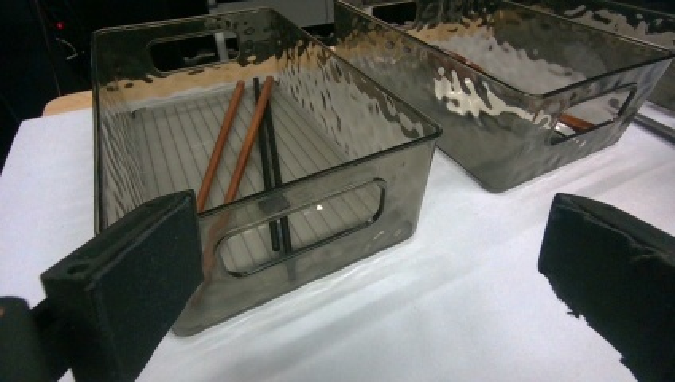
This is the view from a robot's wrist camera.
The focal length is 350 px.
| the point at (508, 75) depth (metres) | 0.375 |
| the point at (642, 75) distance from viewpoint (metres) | 0.239 |
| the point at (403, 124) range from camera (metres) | 0.200 |
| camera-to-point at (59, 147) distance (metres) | 0.296 |
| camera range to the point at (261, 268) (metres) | 0.167 |
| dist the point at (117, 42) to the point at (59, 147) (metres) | 0.103 |
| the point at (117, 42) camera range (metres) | 0.297 |
